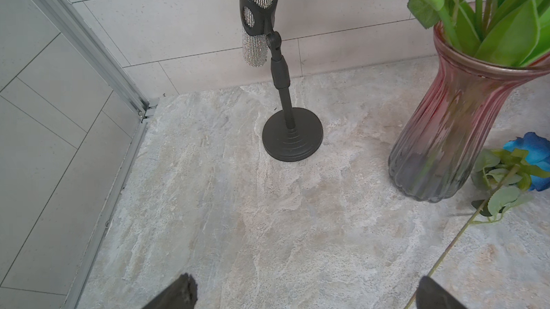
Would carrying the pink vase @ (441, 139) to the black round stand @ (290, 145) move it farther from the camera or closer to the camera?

farther

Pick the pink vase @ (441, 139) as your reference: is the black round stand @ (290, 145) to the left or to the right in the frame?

left

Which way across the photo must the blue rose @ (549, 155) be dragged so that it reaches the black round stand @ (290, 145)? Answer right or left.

left

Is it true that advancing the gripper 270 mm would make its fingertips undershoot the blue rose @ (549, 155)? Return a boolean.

False

